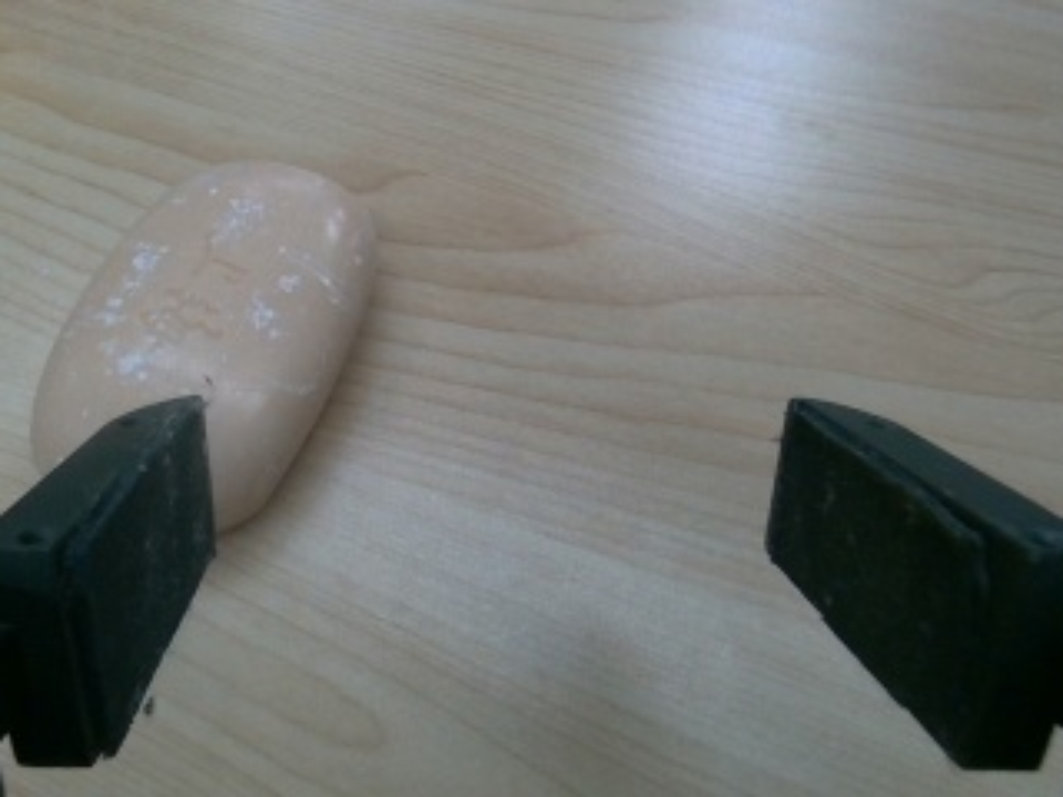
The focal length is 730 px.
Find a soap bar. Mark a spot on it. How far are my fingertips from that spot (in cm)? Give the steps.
Where the fingertips would meet: at (491, 440), depth ~ 11.2 cm
Soap bar: at (220, 307), depth ~ 14.3 cm
Forward = object depth - fingertip depth = 14.3 - 11.2 = 3.1 cm
Right of the fingertips ~ -5.1 cm
Down from the fingertips ~ -2.4 cm
Total distance = sqrt(forward**2 + right**2 + down**2) = sqrt(3.1**2 + (-5.1)**2 + (-2.4)**2) = 6.4 cm
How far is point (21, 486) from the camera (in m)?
0.15
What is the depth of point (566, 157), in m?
0.20
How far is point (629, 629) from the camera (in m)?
0.14
